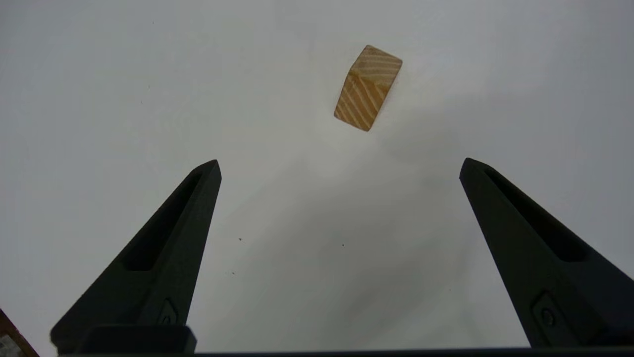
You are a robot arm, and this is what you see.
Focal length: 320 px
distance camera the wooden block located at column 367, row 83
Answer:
About 17.8 cm.
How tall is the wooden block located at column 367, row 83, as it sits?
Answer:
About 2.4 cm.
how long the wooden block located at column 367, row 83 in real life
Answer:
About 4.7 cm.
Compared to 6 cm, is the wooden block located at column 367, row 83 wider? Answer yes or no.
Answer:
No.
